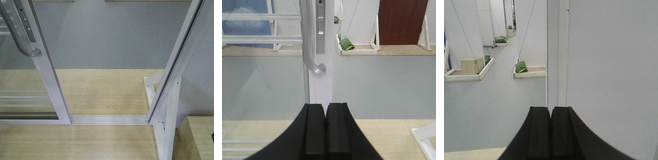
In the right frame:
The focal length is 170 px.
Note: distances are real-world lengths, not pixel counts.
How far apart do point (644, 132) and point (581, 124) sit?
66.7 centimetres

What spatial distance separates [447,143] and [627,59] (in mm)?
1504

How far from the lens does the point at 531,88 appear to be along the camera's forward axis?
2394 mm

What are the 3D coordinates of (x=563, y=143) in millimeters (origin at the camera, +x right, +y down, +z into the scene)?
(6, 34, 81)

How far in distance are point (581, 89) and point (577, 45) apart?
14.7 centimetres

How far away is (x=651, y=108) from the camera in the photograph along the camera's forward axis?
1.985 ft

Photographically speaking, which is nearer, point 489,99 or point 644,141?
point 644,141

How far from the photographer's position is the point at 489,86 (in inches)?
96.32

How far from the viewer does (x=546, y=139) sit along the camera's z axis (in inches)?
3.20

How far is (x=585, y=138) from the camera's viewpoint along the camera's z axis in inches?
3.11

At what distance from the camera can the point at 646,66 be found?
0.548 m

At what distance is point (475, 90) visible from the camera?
7.622 ft

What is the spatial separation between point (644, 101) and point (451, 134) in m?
1.547

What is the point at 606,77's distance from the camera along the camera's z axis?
21.33 inches

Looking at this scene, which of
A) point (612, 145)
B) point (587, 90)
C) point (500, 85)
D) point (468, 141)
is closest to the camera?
point (587, 90)

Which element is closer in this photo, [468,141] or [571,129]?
[571,129]

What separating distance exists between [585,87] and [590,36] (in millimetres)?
165

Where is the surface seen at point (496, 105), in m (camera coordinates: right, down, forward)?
(-0.640, 0.359, 1.944)

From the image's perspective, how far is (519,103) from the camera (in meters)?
2.000

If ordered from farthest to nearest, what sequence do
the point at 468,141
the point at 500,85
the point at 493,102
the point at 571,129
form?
1. the point at 500,85
2. the point at 493,102
3. the point at 468,141
4. the point at 571,129

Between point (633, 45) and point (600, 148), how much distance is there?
51.7 centimetres

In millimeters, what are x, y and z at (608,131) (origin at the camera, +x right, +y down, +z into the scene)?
(208, 208, 613)

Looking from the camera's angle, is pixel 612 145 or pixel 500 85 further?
pixel 500 85
